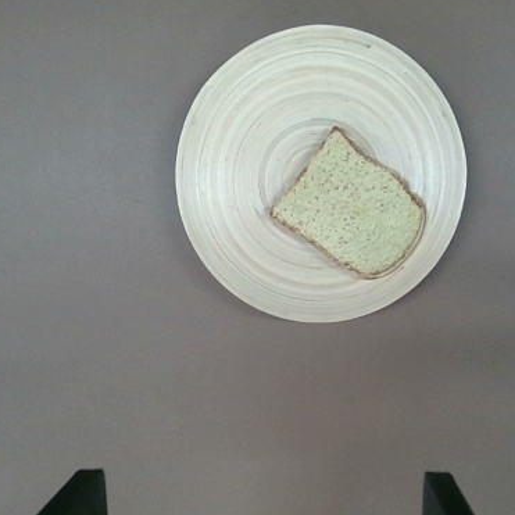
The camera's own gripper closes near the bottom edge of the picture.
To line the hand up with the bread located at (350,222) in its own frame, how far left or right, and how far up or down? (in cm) It's 6.4 centimetres right and 10.8 centimetres up in the gripper's frame.
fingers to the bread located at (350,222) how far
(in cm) 43.3 centimetres, roughly.
